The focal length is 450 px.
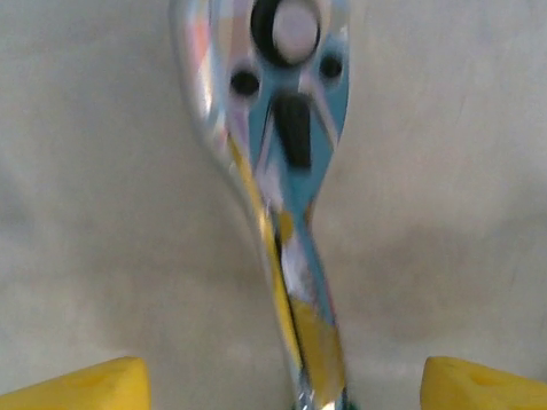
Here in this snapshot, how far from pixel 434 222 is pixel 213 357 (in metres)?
0.057

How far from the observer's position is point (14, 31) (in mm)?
84

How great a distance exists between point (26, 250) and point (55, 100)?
0.033 m

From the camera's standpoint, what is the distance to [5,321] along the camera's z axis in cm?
10.1

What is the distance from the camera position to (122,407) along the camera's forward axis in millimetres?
79

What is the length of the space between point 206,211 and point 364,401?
59 mm

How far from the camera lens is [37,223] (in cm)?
9.4

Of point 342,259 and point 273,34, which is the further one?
point 342,259

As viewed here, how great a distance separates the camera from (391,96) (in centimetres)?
8.6

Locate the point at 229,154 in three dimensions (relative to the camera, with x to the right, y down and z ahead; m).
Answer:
(-0.007, -0.008, 0.070)

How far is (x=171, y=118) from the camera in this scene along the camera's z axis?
8.8 cm

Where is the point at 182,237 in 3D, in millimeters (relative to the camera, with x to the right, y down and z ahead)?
(-19, 7, 95)

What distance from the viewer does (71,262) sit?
3.81 inches

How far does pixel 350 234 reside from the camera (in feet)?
0.308

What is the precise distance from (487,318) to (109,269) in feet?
0.276

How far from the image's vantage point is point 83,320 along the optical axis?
101 millimetres

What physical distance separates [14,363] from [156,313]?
0.037 m

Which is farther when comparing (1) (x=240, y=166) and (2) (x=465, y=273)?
(2) (x=465, y=273)

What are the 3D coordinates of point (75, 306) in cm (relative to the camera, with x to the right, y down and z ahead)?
(-4.4, 2.2, 10.0)

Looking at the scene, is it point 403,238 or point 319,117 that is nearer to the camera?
point 319,117

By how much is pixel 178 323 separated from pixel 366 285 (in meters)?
0.042
